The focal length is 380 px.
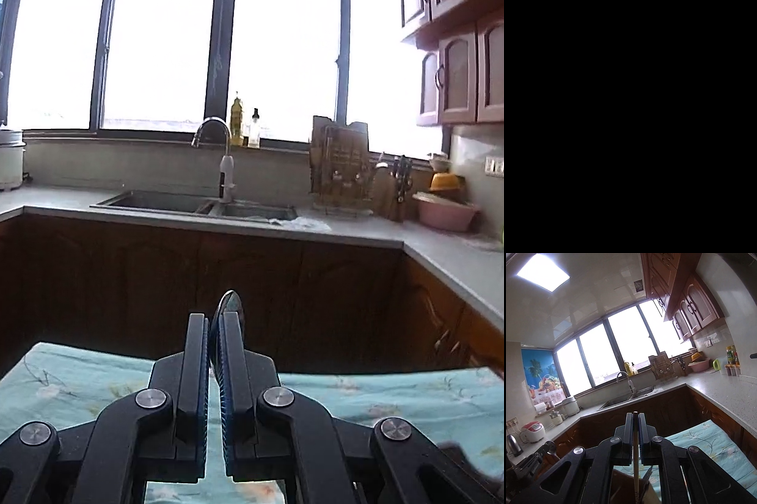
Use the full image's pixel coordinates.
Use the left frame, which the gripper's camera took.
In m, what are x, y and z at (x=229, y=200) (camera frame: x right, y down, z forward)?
(-0.105, -0.233, 1.722)

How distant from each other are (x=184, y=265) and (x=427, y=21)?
149.0cm

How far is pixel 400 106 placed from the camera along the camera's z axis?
1.797 meters

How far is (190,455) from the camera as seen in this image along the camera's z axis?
0.070 metres

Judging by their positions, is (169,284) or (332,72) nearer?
(169,284)

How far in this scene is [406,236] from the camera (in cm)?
131.0

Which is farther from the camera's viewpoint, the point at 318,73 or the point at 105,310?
the point at 318,73

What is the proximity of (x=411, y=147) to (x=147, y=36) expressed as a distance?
1.541 m

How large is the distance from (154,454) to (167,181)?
184.6 cm

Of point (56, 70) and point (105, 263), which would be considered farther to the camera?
point (56, 70)

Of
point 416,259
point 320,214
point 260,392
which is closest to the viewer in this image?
point 260,392

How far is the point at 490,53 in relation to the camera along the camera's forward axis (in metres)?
1.096

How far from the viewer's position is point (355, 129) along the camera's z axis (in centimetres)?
159.0

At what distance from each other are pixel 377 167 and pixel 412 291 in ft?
2.321

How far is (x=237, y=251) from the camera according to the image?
1249 millimetres

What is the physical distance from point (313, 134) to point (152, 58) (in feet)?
3.061

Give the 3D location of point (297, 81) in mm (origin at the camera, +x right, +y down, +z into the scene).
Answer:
(243, -838, 1746)

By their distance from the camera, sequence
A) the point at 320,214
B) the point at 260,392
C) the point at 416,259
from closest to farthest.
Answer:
the point at 260,392 < the point at 416,259 < the point at 320,214

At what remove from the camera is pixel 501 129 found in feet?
4.698

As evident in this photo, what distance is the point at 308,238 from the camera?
123.4 cm

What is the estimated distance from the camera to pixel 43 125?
1852 mm

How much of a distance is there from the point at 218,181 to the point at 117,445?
5.905ft

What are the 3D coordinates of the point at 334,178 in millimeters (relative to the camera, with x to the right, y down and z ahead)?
(375, -322, 1652)
